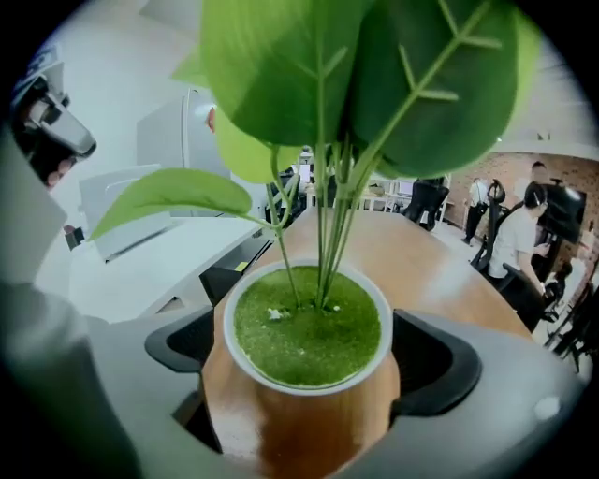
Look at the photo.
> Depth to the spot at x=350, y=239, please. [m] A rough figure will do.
0.42 m
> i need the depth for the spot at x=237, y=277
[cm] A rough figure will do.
69 cm
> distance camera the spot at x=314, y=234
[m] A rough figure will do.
0.46 m
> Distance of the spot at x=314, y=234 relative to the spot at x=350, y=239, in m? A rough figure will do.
0.12 m
